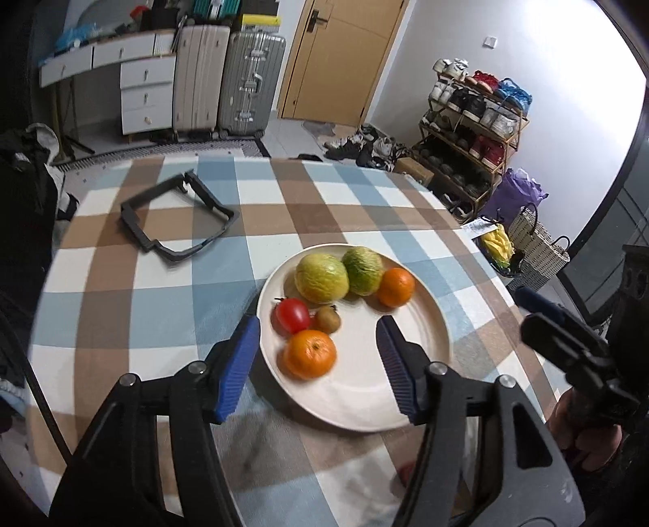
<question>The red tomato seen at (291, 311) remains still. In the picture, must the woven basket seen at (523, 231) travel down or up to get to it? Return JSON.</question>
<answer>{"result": "down"}</answer>
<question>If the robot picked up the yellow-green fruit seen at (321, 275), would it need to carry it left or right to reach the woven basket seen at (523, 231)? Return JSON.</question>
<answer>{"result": "right"}</answer>
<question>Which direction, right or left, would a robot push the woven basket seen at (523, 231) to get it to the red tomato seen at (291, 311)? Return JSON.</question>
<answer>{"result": "left"}</answer>
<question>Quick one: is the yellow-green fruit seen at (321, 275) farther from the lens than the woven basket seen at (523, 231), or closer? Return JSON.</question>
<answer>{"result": "closer"}</answer>
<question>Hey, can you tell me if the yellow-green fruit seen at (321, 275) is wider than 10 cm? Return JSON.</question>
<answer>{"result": false}</answer>
